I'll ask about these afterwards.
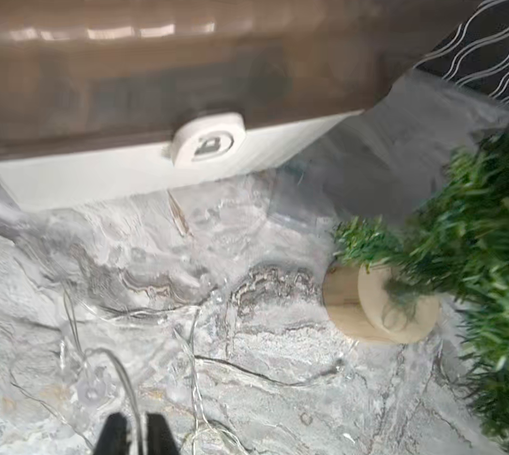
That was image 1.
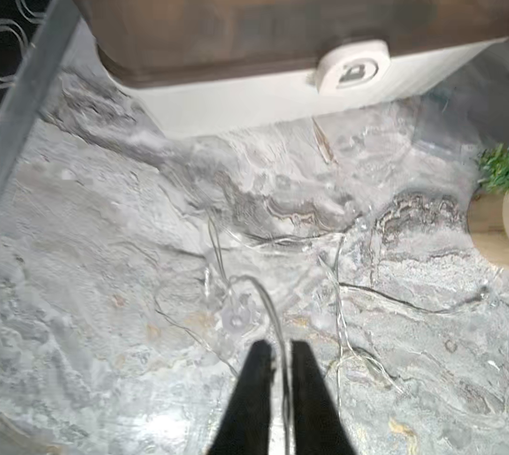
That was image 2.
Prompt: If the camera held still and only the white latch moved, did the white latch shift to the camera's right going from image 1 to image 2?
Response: Yes.

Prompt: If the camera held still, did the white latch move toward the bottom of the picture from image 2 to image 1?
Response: Yes.

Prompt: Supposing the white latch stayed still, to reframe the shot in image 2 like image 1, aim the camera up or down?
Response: Up.

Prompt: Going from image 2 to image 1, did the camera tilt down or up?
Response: Up.

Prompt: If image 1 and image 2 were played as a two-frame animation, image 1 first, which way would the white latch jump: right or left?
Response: Right.

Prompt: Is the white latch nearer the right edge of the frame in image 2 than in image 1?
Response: Yes.

